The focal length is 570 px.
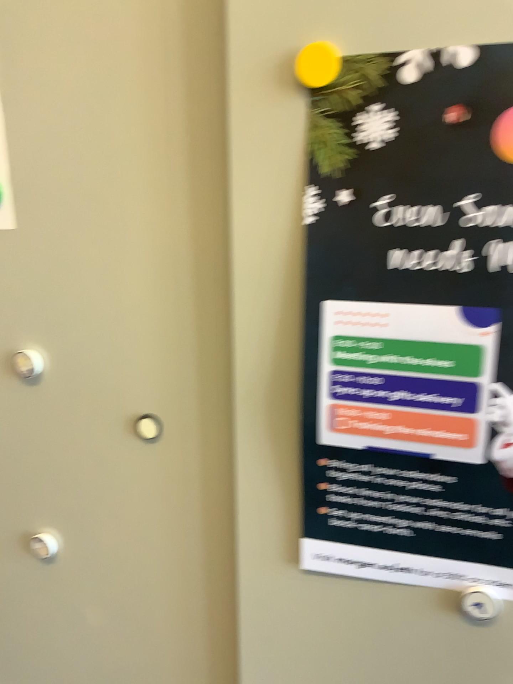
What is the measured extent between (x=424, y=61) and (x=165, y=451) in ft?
1.33

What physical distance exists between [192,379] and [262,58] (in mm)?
272

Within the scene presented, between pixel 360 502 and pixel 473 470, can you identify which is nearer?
pixel 473 470

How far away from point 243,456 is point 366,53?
0.34 meters

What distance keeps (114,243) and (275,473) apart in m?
0.25

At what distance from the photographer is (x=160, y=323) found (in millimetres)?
530

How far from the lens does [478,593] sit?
478 mm

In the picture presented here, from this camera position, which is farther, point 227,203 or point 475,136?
point 227,203

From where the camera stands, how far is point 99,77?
494 mm

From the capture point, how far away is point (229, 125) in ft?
1.47

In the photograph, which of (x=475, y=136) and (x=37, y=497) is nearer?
(x=475, y=136)

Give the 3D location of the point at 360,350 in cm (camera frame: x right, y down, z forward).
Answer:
(8, 1, 45)

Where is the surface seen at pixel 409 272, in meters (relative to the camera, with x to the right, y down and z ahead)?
(0.11, -0.05, 0.42)

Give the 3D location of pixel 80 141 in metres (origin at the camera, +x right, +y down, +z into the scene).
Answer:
(-0.16, -0.17, 0.51)

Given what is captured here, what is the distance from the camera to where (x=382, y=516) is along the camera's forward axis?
1.58 ft

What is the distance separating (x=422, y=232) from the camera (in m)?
0.41

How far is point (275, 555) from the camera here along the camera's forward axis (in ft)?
1.75

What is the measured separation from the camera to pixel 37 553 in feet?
2.20

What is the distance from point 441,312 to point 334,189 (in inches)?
4.8

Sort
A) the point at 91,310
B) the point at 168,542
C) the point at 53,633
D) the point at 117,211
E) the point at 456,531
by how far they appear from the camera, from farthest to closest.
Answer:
1. the point at 53,633
2. the point at 168,542
3. the point at 91,310
4. the point at 117,211
5. the point at 456,531

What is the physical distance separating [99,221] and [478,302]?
1.10 feet

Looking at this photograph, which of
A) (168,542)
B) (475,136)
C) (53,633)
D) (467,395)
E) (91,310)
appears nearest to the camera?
(475,136)

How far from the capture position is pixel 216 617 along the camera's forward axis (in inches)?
23.6
